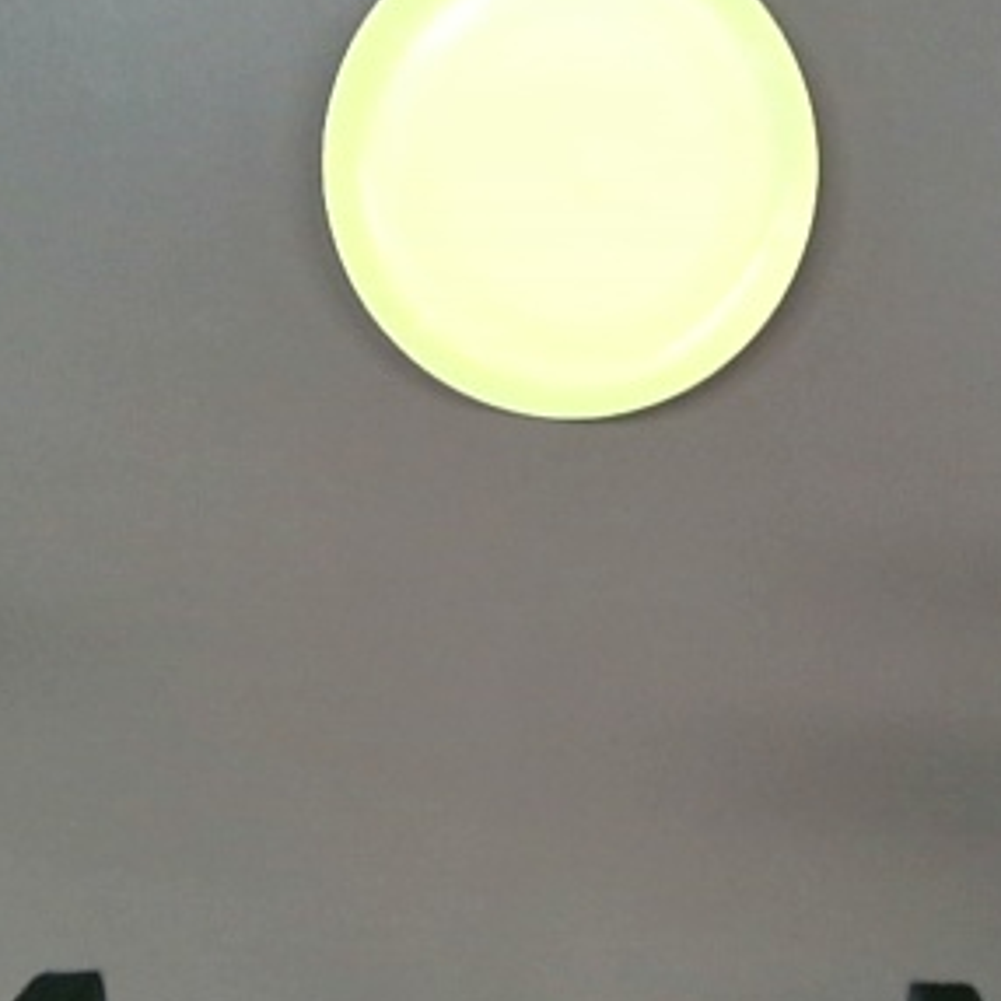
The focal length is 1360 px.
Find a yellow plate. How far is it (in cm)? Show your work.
Pixel: (568, 134)
Edge pixels: (323, 164), (817, 164)
Size in the image = 817 - 323 = 494 px
Real size ~ 18.5 cm
Distance = focal length * real size / size in the image = 1360 * 18.5 / 494 = 50.9 cm
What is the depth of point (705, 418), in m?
0.544
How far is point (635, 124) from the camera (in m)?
0.512
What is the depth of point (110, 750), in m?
0.587
